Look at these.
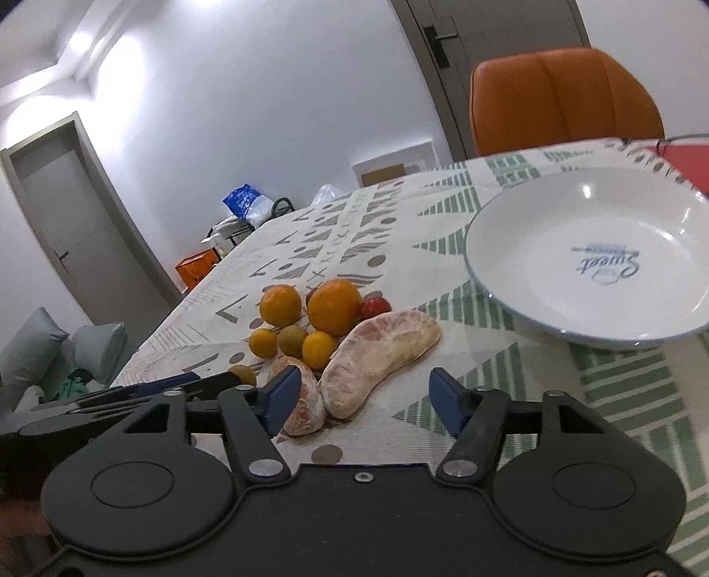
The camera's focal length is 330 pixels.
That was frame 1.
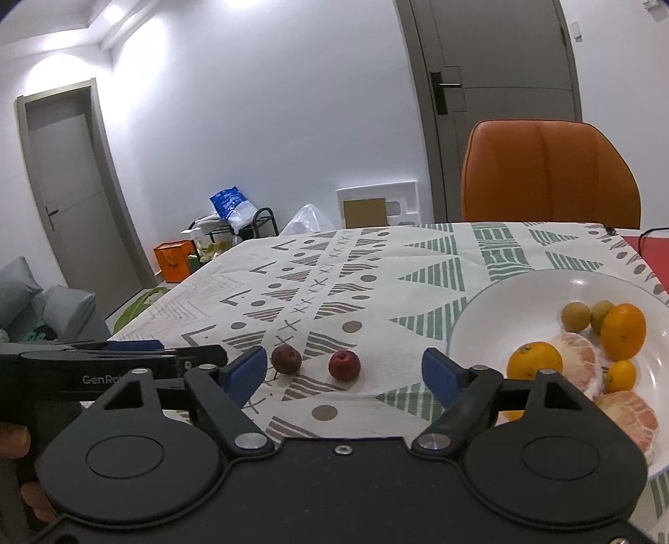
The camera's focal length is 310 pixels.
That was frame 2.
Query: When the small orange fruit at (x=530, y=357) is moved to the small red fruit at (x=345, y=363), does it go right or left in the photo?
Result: left
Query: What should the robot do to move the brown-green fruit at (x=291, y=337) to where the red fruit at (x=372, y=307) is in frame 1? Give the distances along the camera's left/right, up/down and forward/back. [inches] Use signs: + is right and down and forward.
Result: (+2.4, -0.9, -0.4)
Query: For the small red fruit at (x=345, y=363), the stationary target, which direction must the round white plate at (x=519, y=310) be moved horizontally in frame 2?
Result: left
